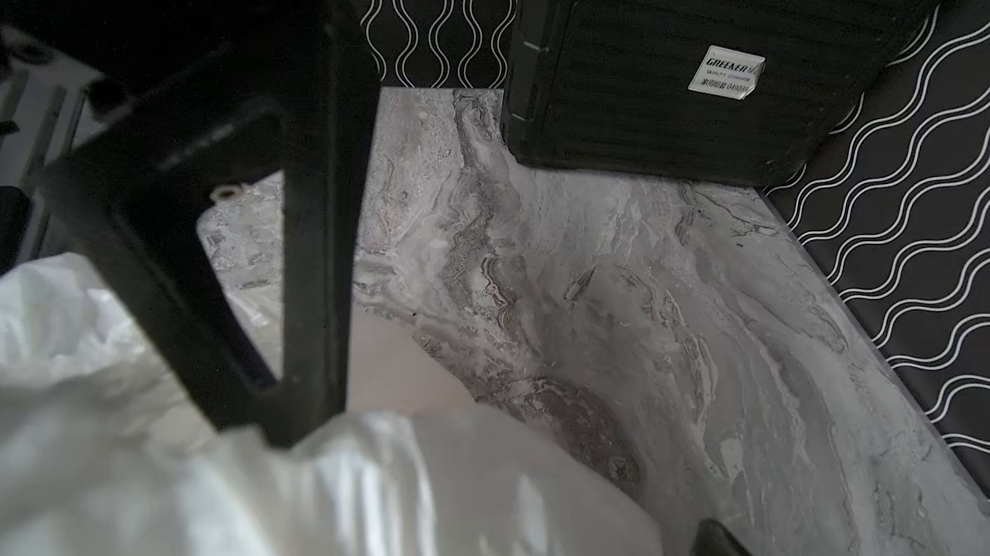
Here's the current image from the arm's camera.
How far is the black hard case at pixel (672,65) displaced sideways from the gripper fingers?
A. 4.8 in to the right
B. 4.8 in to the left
A
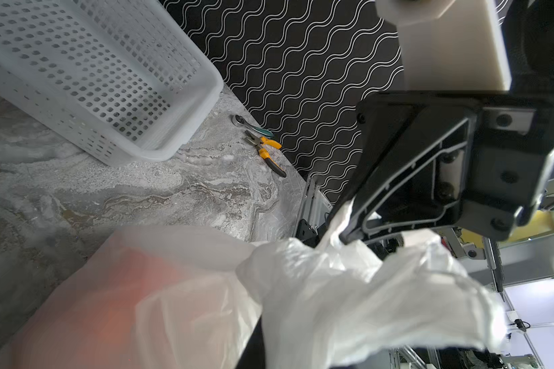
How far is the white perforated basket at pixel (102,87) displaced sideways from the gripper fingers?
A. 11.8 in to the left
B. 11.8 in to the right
A
